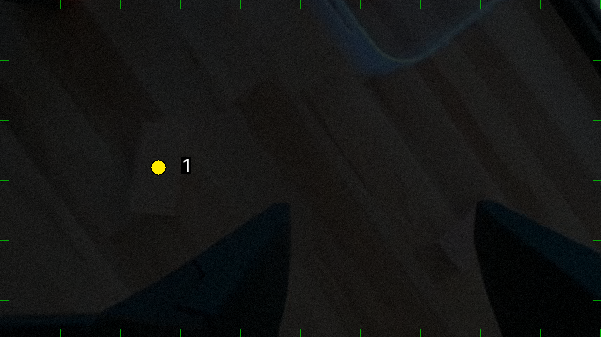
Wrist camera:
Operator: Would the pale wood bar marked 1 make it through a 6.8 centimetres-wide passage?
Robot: Yes
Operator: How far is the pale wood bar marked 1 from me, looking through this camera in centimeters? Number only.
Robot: 31.6
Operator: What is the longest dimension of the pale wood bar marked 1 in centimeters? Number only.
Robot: 6.4
